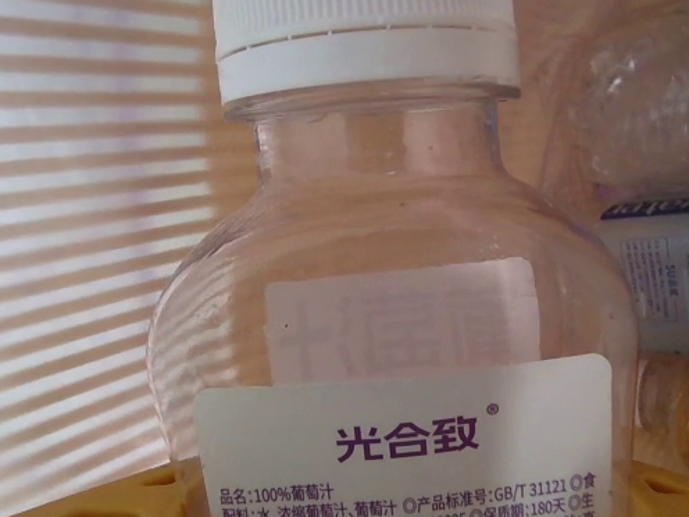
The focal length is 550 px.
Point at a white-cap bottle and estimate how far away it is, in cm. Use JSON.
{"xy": [395, 349], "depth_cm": 6.5}
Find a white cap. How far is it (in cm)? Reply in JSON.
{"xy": [302, 22], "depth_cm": 6.8}
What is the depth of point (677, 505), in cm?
7.4
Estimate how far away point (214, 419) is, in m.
0.068
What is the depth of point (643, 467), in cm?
8.6
